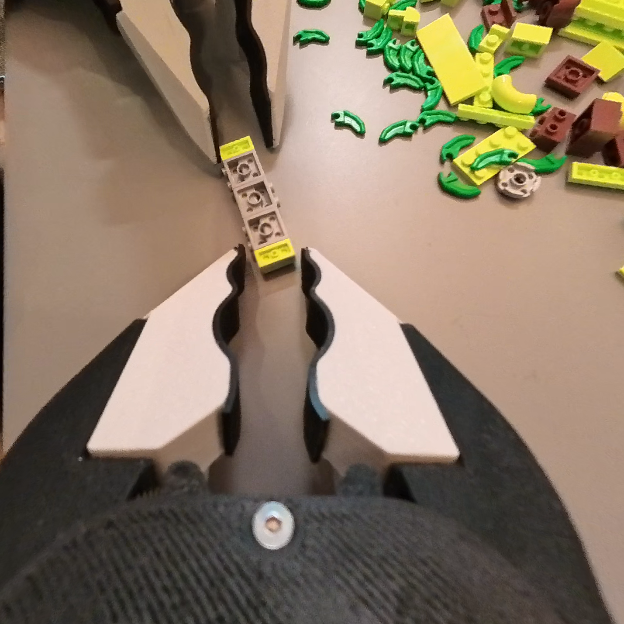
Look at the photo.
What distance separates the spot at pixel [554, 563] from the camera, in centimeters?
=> Approximately 5.7 centimeters
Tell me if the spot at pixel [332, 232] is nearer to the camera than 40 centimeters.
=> Yes
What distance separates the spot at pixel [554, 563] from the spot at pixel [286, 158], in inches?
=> Approximately 6.4 inches
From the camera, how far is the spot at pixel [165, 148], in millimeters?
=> Approximately 170 millimeters
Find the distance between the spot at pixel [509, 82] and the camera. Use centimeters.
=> Approximately 15.9 centimeters
